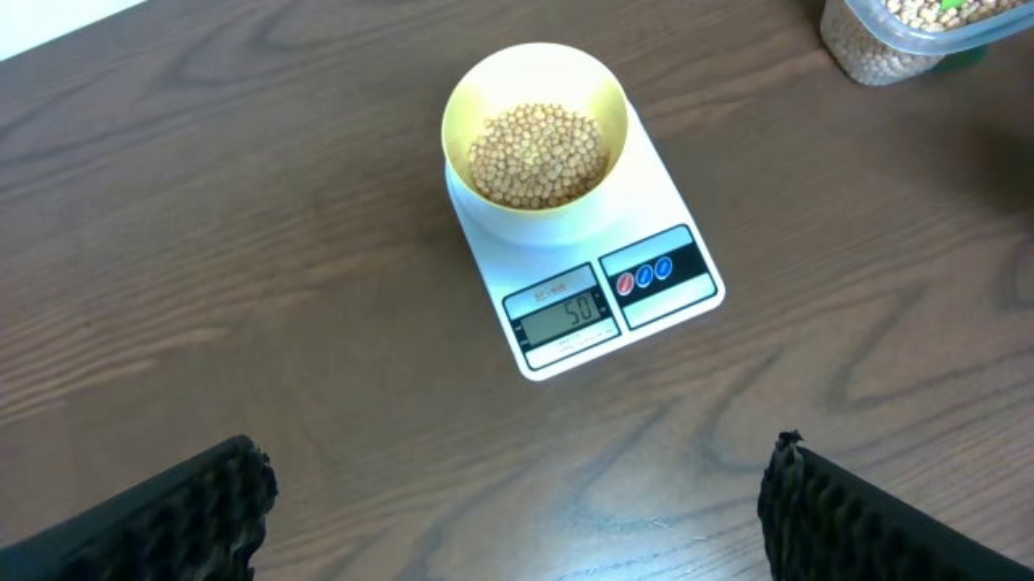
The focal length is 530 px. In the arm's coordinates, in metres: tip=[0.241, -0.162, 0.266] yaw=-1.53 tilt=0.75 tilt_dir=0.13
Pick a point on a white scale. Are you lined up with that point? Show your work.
White scale: at (598, 291)
Going straight down, the gripper lands at: (550, 455)
Error right in the picture ≈ 0.033 m
Error up in the picture ≈ 0.109 m
Picture right, in the arm's axes = (cos(yaw), sin(yaw)) = (cos(-1.53), sin(-1.53)) = (0.041, -0.999)
Picture up, in the arm's axes = (-sin(yaw), cos(yaw)) = (0.999, 0.041)
Move = error right × picture right + error up × picture up = 0.033 × (0.041, -0.999) + 0.109 × (0.999, 0.041) = (0.110, -0.028) m
Target = tip + move = (0.241, -0.162) + (0.110, -0.028) = (0.351, -0.190) m
Distance to move = √(0.110² + (-0.028)²) = 0.114 m
Lined up (within 0.02 m)? 0.114 ≥ 0.02, so no
